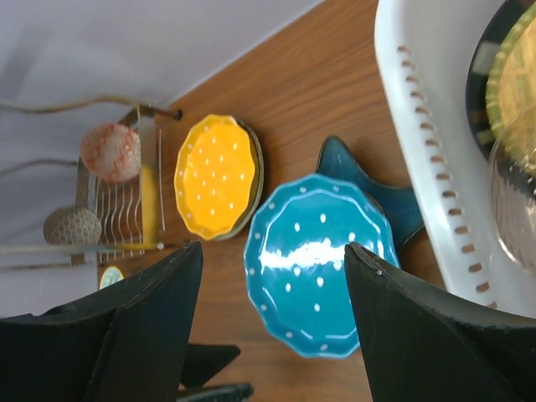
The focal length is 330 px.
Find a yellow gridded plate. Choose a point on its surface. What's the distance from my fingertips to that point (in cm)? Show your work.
Where the fingertips would meet: pixel (271, 245), depth: about 14.9 cm
Yellow gridded plate: pixel (219, 175), depth: about 52.6 cm
Ahead = object depth - fingertip depth = 52.6 - 14.9 = 37.7 cm
Right of the fingertips: about -8.7 cm
Down from the fingertips: about -6.7 cm
Total distance = sqrt(ahead^2 + right^2 + down^2) = sqrt(37.7^2 + (-8.7)^2 + (-6.7)^2) = 39.3 cm
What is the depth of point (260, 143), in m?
0.504
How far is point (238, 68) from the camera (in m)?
0.546
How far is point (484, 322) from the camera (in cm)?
6.1
